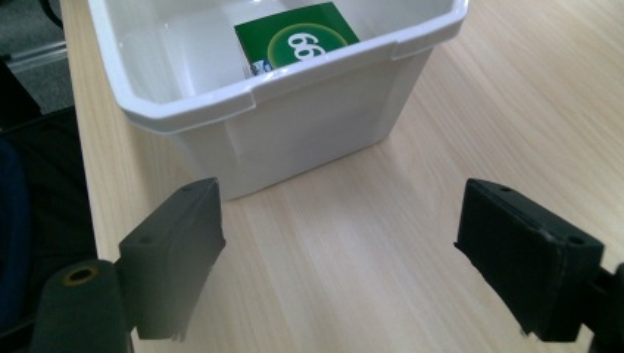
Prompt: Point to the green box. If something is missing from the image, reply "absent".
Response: (296, 36)

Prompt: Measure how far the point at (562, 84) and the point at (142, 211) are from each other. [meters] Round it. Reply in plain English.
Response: That's roughly 0.40 m.

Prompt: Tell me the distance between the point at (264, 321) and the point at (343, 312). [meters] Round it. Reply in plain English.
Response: Close to 0.06 m.

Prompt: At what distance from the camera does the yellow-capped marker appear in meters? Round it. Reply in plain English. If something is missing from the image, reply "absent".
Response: absent

